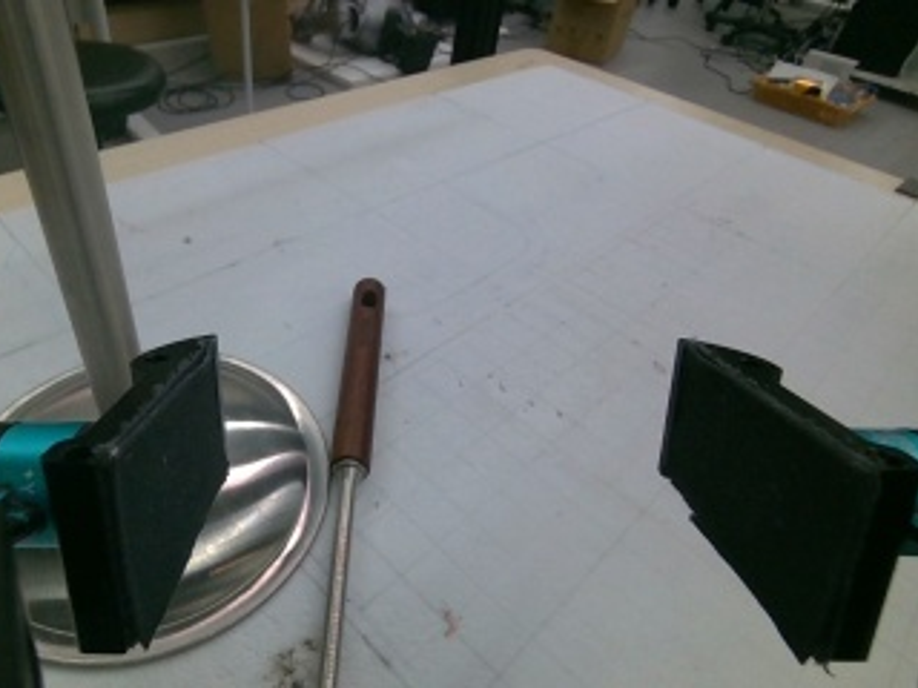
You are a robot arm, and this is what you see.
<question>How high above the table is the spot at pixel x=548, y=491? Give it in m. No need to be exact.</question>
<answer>0.00</answer>
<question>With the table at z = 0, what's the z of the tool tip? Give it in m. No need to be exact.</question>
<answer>0.14</answer>
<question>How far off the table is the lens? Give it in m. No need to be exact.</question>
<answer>0.22</answer>
